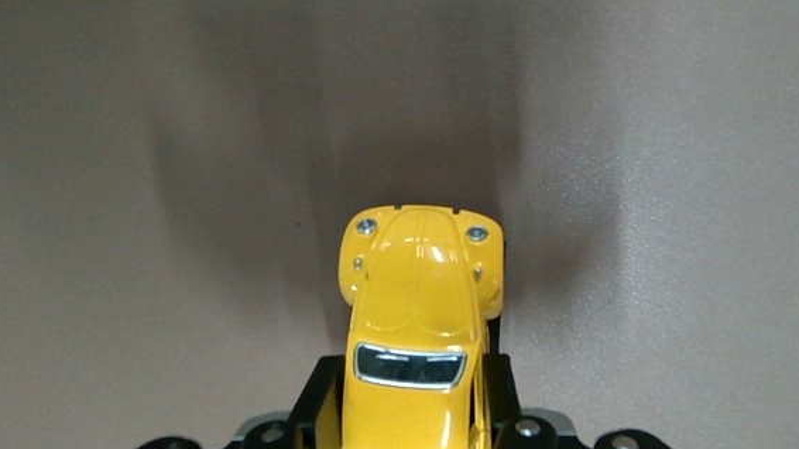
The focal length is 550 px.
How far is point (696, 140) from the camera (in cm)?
16.0
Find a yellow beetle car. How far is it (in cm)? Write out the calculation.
Pixel: (417, 364)
Endpoints: (346, 361), (480, 361)
Size in pixels = 480 - 346 = 134 px
Actual size: about 3.3 cm
Distance = focal length * actual size / size in pixels = 550 * 3.3 / 134 = 13.5 cm
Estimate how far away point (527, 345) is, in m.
0.176
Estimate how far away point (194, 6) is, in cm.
16.6
